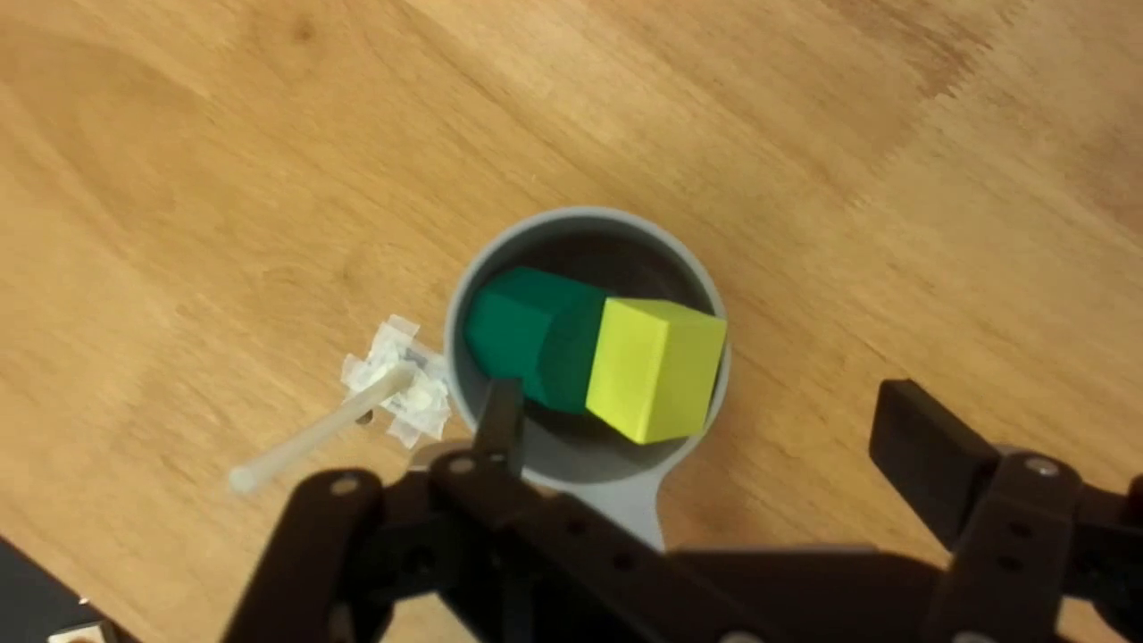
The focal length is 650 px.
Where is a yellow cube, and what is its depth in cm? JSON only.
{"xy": [661, 338], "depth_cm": 17.6}
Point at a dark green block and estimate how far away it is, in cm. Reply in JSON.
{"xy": [533, 311], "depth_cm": 19.2}
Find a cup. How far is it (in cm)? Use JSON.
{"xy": [601, 246], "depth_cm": 24.0}
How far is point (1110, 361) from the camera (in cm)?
23.3
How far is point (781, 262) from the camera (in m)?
0.24
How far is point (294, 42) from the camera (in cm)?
25.4
